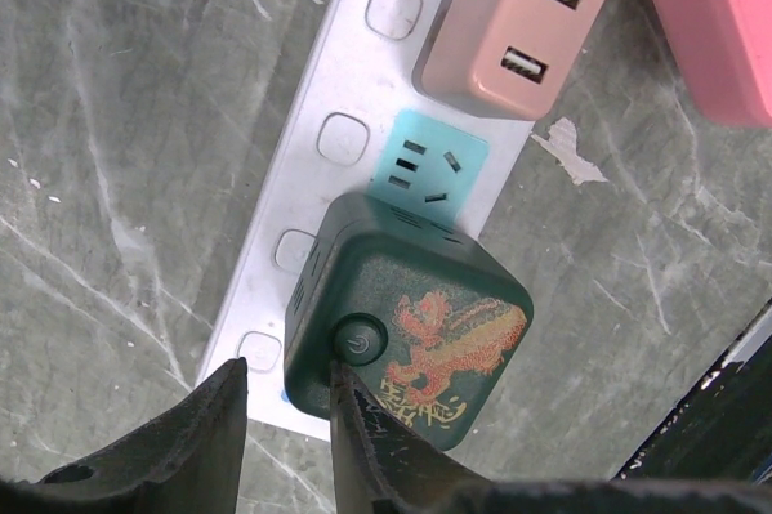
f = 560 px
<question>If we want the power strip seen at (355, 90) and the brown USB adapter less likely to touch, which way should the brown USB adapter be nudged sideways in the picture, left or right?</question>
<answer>Right.</answer>
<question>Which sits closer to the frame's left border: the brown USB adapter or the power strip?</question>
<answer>The power strip.</answer>
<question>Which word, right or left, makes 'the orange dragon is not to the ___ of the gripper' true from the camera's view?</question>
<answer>Left.</answer>
